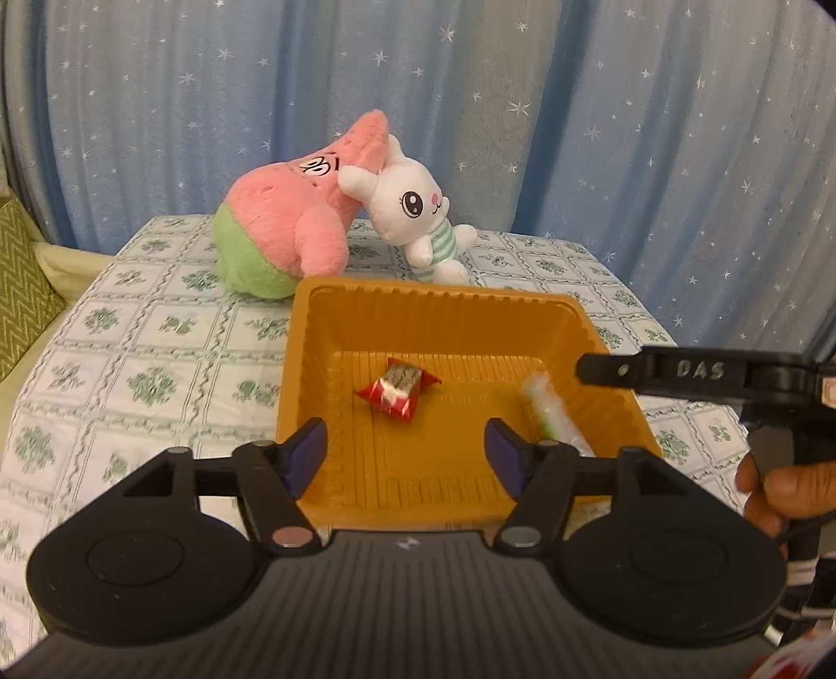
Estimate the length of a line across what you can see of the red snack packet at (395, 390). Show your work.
Actual span ≈ 4.6 cm
Edge pixels: (380, 411), (414, 366)
Span in the image = √((414 - 380)² + (411 - 366)²) = 56 px
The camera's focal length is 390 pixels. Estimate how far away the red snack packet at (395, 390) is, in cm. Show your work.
Depth = focal length · actual span / span in the image = 390 · 4.6 / 56 = 32.0 cm
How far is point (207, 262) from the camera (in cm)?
45.2
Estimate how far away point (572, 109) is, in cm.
59.4
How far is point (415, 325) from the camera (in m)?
0.357
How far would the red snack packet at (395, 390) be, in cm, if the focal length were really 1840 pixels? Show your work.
Depth = focal length · actual span / span in the image = 1840 · 4.6 / 56 = 151.1 cm
